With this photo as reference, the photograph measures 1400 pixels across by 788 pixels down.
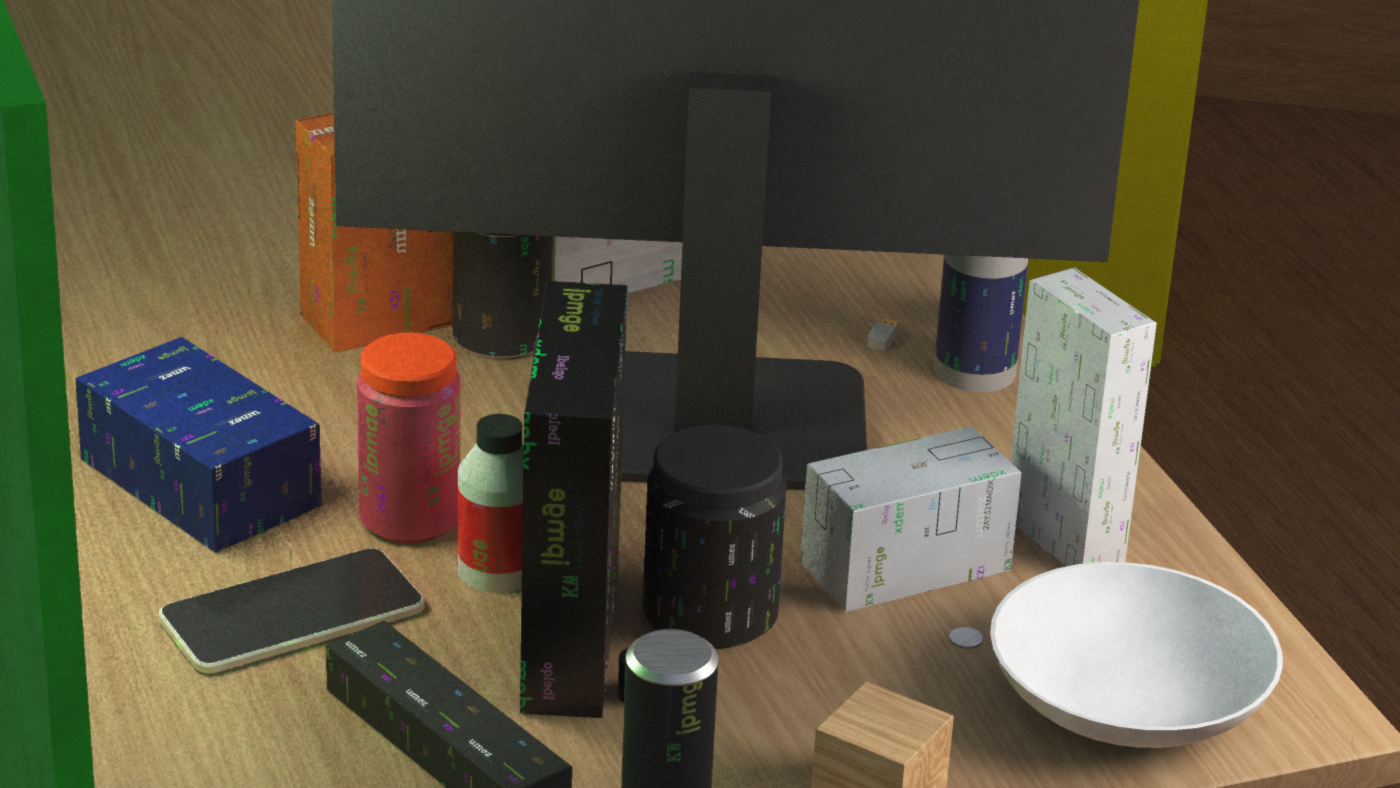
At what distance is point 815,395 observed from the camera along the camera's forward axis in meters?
2.30

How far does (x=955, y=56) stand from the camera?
6.976 ft

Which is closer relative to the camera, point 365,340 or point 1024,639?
point 1024,639

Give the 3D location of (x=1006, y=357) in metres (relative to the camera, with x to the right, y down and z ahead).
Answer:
(0.226, -0.027, 2.329)

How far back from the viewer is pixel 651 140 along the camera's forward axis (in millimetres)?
2163

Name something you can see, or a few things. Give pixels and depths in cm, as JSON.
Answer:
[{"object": "box", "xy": [1080, 417], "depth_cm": 208.2}]

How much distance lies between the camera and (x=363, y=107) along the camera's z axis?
2155 millimetres

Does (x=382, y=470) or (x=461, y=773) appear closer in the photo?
(x=461, y=773)

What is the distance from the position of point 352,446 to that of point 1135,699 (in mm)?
593

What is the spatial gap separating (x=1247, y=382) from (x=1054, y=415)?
1895 mm

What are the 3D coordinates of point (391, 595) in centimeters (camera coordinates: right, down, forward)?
(-20.2, 13.2, 206.2)

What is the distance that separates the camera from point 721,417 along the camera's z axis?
88.31 inches

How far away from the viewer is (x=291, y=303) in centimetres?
241.0

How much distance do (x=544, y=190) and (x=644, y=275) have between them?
273 mm

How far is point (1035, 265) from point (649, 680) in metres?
2.20

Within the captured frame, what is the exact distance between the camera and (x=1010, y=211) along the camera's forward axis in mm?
2185

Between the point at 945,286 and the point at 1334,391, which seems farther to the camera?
the point at 1334,391

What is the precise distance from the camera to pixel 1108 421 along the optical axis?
2069 mm
